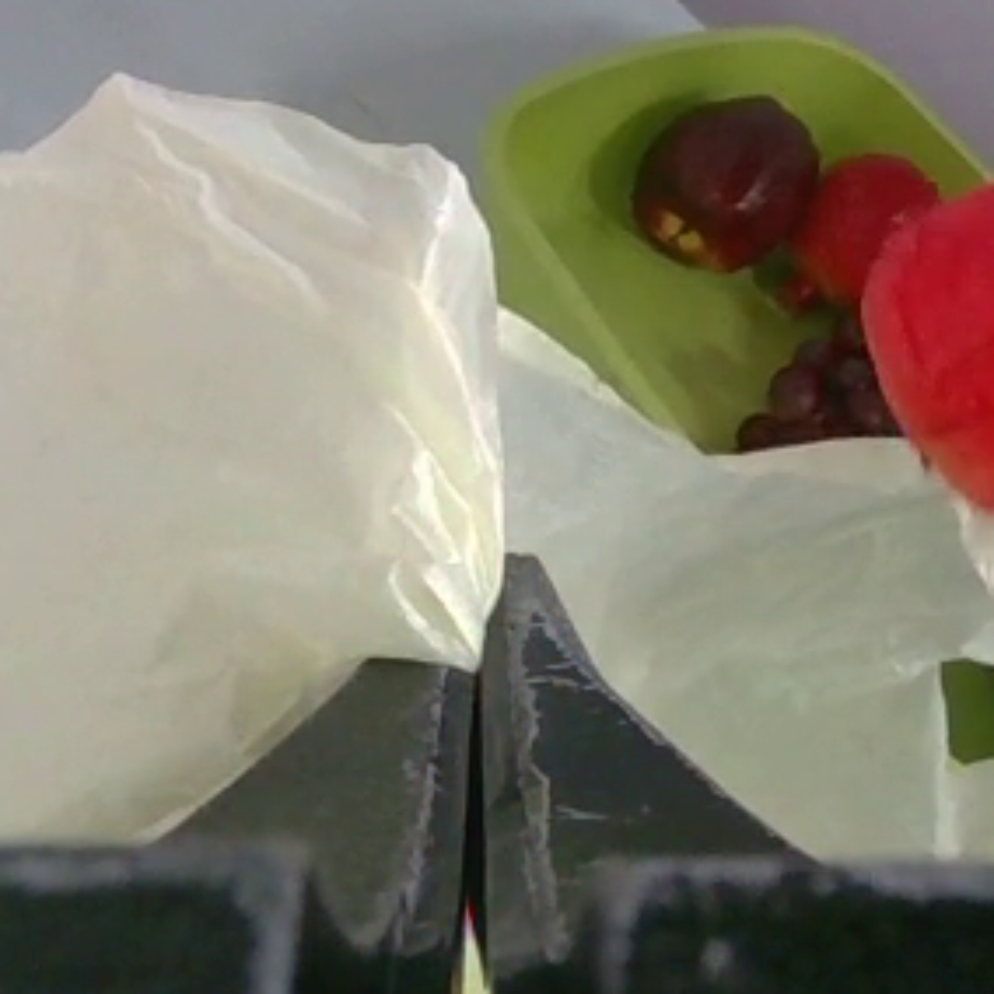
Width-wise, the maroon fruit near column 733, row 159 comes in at 8 centimetres.
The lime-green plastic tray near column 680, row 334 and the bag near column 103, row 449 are 56 centimetres apart.
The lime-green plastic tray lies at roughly 69 centimetres from the camera.
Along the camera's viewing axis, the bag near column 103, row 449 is 14 centimetres out.
